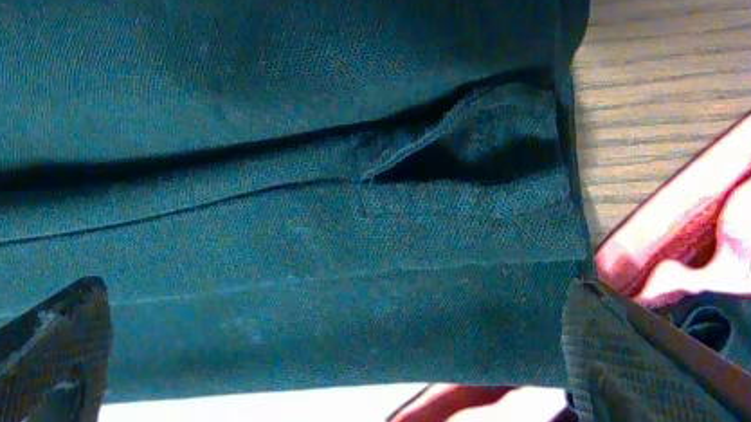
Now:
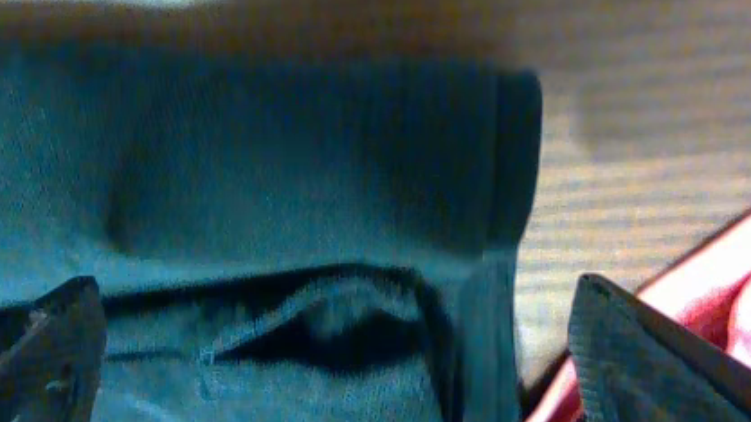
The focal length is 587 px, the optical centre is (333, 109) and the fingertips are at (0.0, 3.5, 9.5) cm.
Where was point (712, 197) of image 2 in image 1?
[696, 119]
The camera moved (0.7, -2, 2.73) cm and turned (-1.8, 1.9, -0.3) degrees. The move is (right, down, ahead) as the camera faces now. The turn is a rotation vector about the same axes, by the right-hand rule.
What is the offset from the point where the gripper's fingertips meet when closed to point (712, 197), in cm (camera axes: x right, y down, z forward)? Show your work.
In image 1: (696, 119)
Lens distortion: small
Corrected for the turn = (696, 119) rotated by (1.8, -1.9, 0.3) degrees = (670, 102)
Disparity in y = 102 - 197 = -95 px
Pixels from centre = 102 - 109 = -7 px
Depth = (focal length · move down - pixels from centre · move ahead) / disparity = (587 · (-2) - (-7) · 2.73) / (-95) = (-1174 - (-19.11)) / (-95) = -1154.89 / (-95) = 12.2 cm
Right of the camera = (x - centre x) · depth / focal length = (712 - 333) · 12.2 / 587 = 7.9 cm
Down from the camera = (y - centre y) · depth / focal length = (197 - 109) · 12.2 / 587 = 1.8 cm
Offset = (right, down, depth) - fingertips = (7.9, 1.8, 12.2) - (0.0, 3.5, 9.5) = (7.9, -1.7, 2.7) cm
Between the fingers? no
